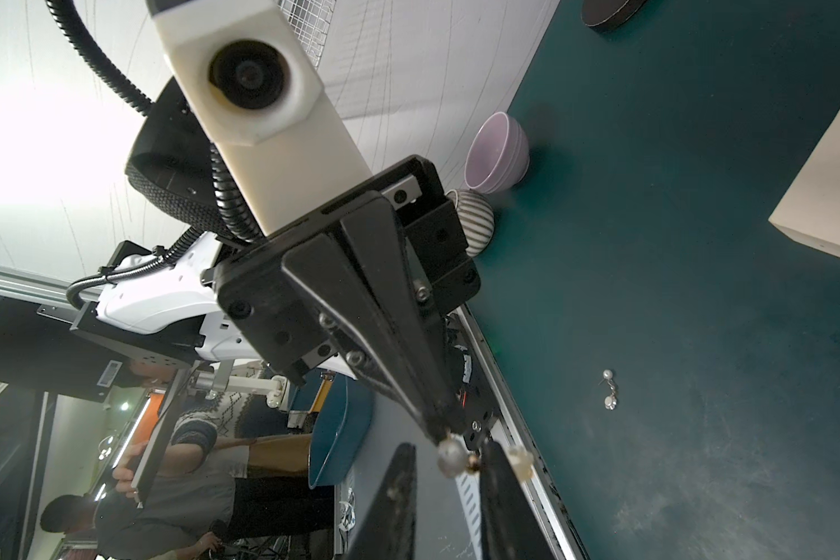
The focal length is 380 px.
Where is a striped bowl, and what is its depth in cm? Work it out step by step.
Pixel: (474, 219)
Edges: (465, 189), (485, 248)
Size in pixels = sqrt((485 - 465)^2 + (248 - 189)^2) = 62 px
Real size ≈ 8.7 cm
Depth = focal length * real size / size in pixels = 380 * 8.7 / 62 = 53.3 cm
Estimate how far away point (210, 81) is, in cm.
10.8
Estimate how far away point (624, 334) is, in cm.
33.6
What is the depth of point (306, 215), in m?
0.14
